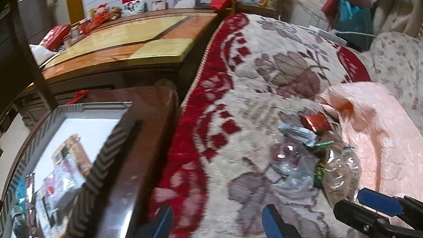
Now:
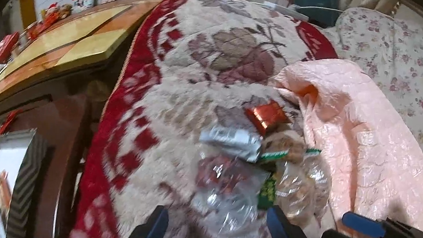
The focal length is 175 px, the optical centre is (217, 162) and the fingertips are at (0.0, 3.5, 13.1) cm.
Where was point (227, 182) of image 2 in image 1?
[294, 159]
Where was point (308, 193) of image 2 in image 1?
[345, 173]
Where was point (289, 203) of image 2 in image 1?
[333, 177]
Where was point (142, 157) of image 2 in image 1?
[229, 138]
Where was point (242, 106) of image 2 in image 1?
[298, 114]
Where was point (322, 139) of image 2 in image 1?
[355, 145]
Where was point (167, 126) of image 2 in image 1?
[245, 120]
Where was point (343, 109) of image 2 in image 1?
[371, 121]
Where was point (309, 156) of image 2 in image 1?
[346, 151]
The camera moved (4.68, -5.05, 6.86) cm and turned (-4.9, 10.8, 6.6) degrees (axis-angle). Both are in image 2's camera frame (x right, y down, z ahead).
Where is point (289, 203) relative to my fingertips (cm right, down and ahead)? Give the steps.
Match in image 1: (333, 177)
Lens distortion: noticeable, but triangulation still works here
Without the rotation = (333, 177) rotated by (4.9, -10.8, -6.6) degrees = (290, 151)
Shift in y = 151 − 203 = -52 px
Pixels from centre = 151 − 162 = -11 px
Depth = (focal length × move down − pixels from centre × move ahead) / shift = (175 × (-5.05) − (-11) × 6.86) / (-52) = (-883.75 − (-75.46)) / (-52) = -808.29 / (-52) = 15.5 cm
Right of the camera ≈ 6.9 cm
Down from the camera ≈ 3.9 cm
Offset = (right, down, depth) − fingertips = (6.9, 3.9, 15.5) − (0.0, 3.5, 13.1) = (6.9, 0.4, 2.4) cm
Between the fingers? no
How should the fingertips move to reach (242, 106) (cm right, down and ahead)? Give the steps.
Match in image 1: (298, 114)
Lens distortion: too large to triangulate
Estimated depth ≈ 25.1 cm
Right of the camera ≈ 3.8 cm
Down from the camera ≈ -8.5 cm
Offset = (right, down, depth) − fingertips = (3.8, -8.5, 25.1) − (0.0, 3.5, 13.1) = (3.8, -12.0, 12.0) cm
Between the fingers? no
